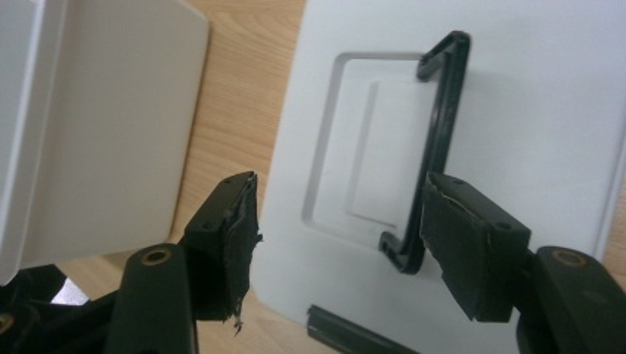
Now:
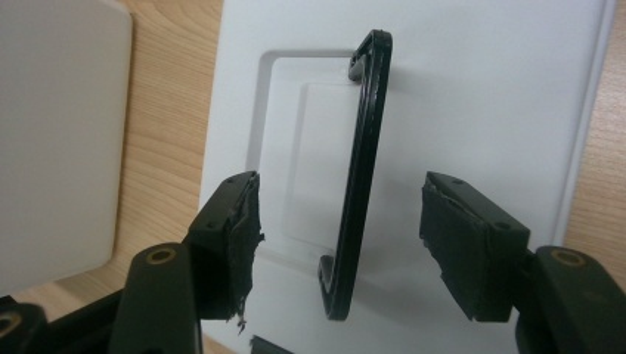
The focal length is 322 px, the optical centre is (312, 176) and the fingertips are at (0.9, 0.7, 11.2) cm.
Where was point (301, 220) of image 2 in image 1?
[366, 201]
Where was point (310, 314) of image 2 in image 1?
[368, 284]
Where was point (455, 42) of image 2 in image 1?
[518, 46]
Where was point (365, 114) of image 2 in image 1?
[442, 106]
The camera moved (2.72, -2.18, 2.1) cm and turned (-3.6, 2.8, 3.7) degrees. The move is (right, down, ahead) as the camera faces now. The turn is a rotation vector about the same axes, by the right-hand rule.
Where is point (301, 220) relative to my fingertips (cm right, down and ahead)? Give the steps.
In image 1: (366, 201)
Lens distortion: small
Without the rotation = (366, 201) rotated by (3.6, -2.8, -3.7) degrees = (351, 178)
Shift in x = 351 − 301 = 50 px
Pixels from centre = 351 − 312 = 39 px
Depth = (focal length × move right − pixels from centre × move ahead) / shift = (322 × 2.72 − 39 × 2.1) / 50 = (875.84 − 81.9) / 50 = 793.94 / 50 = 15.9 cm
Right of the camera = (x − centre x) × depth / focal length = (301 − 312) × 15.9 / 322 = -0.5 cm
Down from the camera = (y − centre y) × depth / focal length = (220 − 176) × 15.9 / 322 = 2.2 cm
Offset = (right, down, depth) − fingertips = (-0.5, 2.2, 15.9) − (0.9, 0.7, 11.2) = (-1.4, 1.5, 4.7) cm
Is that point where the fingertips would close? no
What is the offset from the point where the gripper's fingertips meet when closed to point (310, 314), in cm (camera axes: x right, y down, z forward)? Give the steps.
In image 1: (368, 284)
Lens distortion: small
Without the rotation = (368, 284) rotated by (3.6, -2.8, -3.7) degrees = (357, 258)
Shift in y = 258 − 314 = -56 px
Pixels from centre = 258 − 176 = 82 px
Depth = (focal length × move down − pixels from centre × move ahead) / shift = (322 × (-2.18) − 82 × 2.1) / (-56) = (-701.96 − 172.2) / (-56) = -874.16 / (-56) = 15.6 cm
Right of the camera = (x − centre x) × depth / focal length = (310 − 312) × 15.6 / 322 = -0.1 cm
Down from the camera = (y − centre y) × depth / focal length = (314 − 176) × 15.6 / 322 = 6.7 cm
Offset = (right, down, depth) − fingertips = (-0.1, 6.7, 15.6) − (0.9, 0.7, 11.2) = (-1.0, 6.0, 4.4) cm
Is that point where the fingertips would close? no
